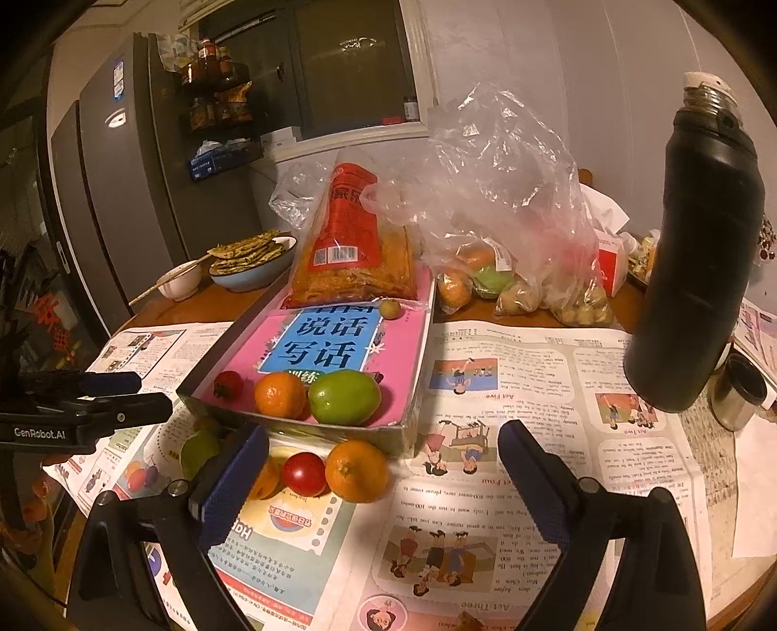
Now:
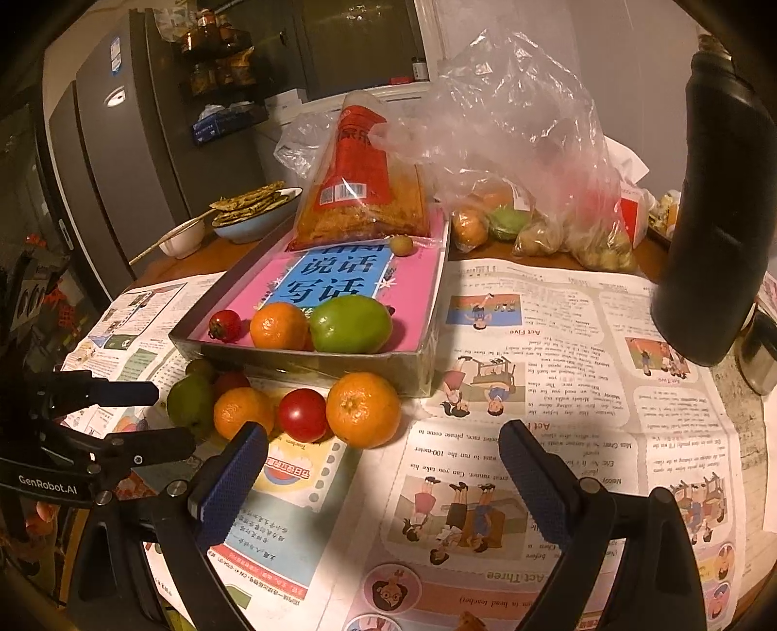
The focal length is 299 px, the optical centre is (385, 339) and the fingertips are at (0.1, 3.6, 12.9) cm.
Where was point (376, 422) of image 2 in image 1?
[367, 482]
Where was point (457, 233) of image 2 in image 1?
[442, 296]
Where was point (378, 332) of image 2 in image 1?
[368, 404]
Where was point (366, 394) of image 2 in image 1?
[358, 461]
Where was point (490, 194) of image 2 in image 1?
[473, 258]
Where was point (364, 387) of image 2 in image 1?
[357, 454]
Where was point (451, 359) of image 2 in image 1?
[433, 423]
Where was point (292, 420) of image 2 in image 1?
[295, 478]
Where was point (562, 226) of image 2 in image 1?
[541, 287]
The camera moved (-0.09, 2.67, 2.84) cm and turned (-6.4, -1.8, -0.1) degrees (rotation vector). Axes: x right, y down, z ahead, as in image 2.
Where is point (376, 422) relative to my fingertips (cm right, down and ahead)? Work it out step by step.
Match in image 1: (367, 482)
Lens distortion: too large to triangulate
Estimated depth ≈ 14.4 cm
Right of the camera = (x − centre x) × depth / focal length = (376 − 385) × 14.4 / 299 = -0.4 cm
Down from the camera = (y − centre y) × depth / focal length = (422 − 339) × 14.4 / 299 = 4.0 cm
From the fingertips = (right, down, depth) − fingertips = (-0.4, 4.0, 14.4) − (0.1, 3.6, 12.9) = (-0.5, 0.4, 1.5) cm
Between the fingers? maybe
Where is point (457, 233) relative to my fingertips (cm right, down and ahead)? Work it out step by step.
Match in image 1: (442, 296)
Lens distortion: too large to triangulate
Estimated depth ≈ 30.1 cm
Right of the camera ≈ 7.8 cm
Down from the camera ≈ -11.4 cm
From the fingertips = (right, down, depth) − fingertips = (7.8, -11.4, 30.1) − (0.1, 3.6, 12.9) = (7.7, -15.0, 17.2) cm
Between the fingers? no
